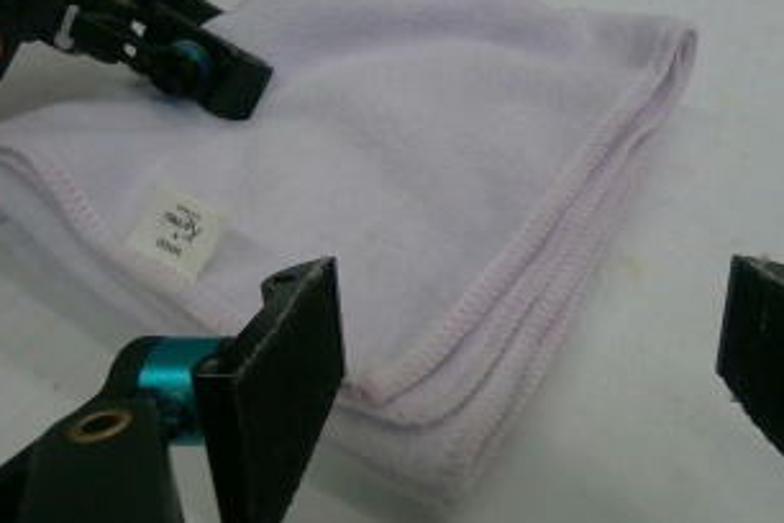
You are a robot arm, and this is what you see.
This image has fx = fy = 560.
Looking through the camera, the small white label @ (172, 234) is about 161 mm away.
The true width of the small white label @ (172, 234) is 22 mm.
